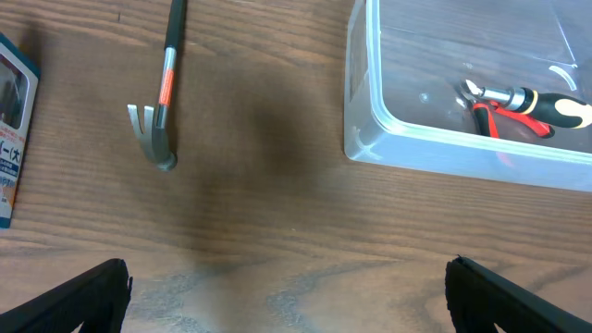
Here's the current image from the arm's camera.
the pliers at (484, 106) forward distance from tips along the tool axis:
221 mm
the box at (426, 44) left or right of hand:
right
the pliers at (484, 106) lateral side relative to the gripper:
right
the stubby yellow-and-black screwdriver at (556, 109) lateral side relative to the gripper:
right
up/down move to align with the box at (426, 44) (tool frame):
up by 48 mm
